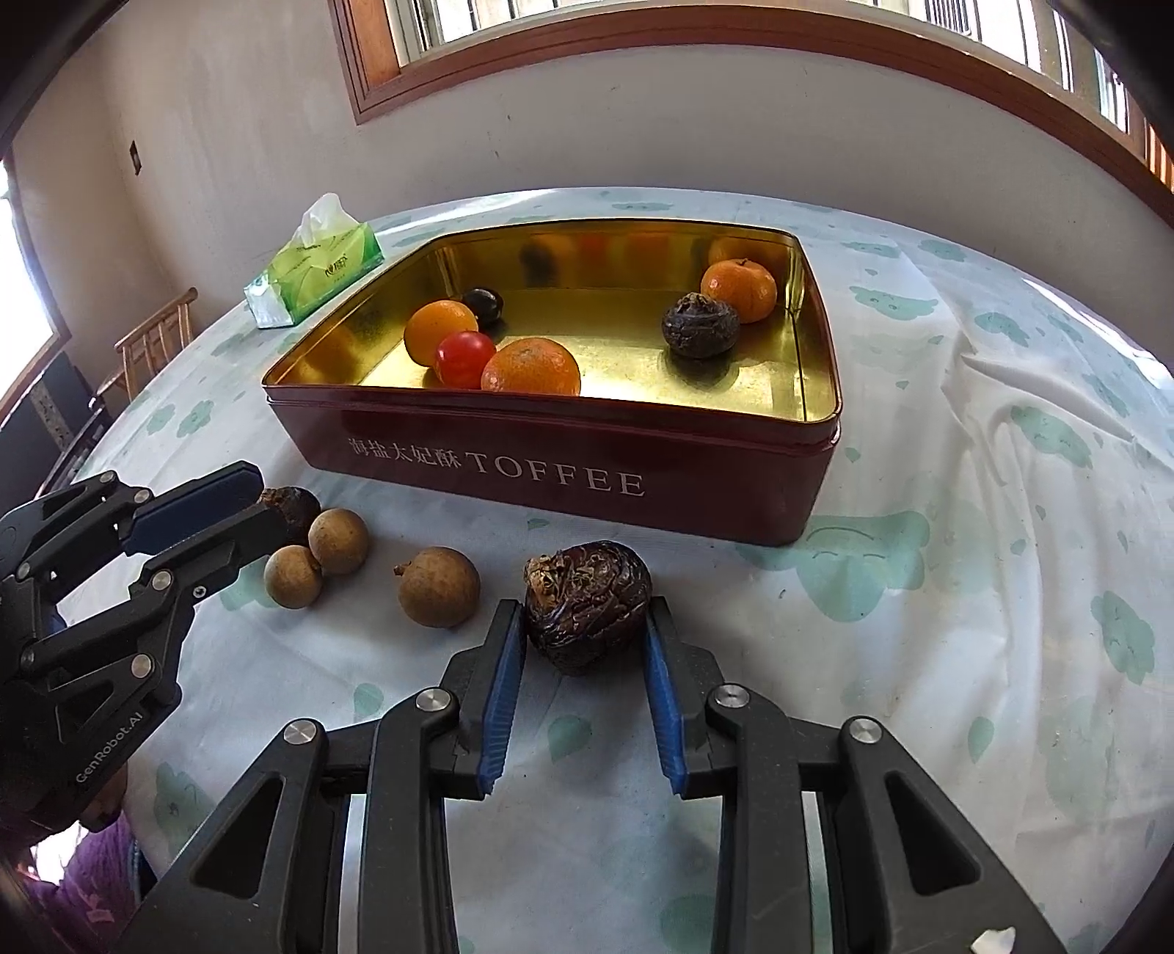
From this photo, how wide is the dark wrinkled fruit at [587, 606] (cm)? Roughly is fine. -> The dark wrinkled fruit at [587, 606]: about 3cm.
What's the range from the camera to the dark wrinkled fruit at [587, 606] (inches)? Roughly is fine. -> I'd estimate 4in.
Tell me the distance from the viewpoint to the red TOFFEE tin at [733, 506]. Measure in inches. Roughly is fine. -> That's 5in.
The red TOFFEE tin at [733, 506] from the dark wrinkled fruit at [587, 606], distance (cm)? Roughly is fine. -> They're about 5cm apart.
